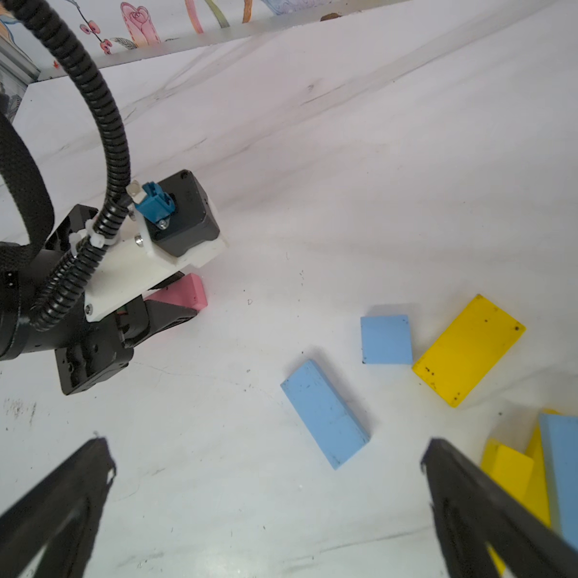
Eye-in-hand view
The blue square block at (386, 339) lies ahead of the gripper tips, along the gripper axis, by 4.4 inches.
The side of the gripper that the yellow oblong block at (467, 349) is on is the right.
The left-right offset of the blue square block at (386, 339) with respect to the end effector is 3.1 inches right.
Projected onto the approach axis, the distance from the fingertips to the light blue oblong block at (324, 413) comes to 3.7 inches.
In the photo, the light blue oblong block at (324, 413) is found to the right of the gripper.
